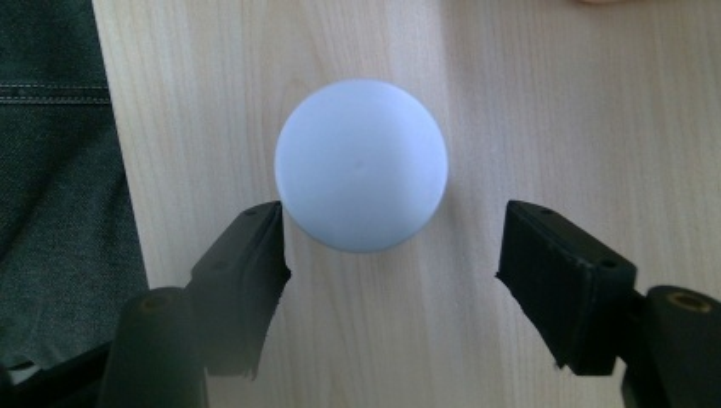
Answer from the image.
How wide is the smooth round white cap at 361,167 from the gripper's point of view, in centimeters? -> 4.0
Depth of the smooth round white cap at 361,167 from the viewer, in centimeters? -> 8.4
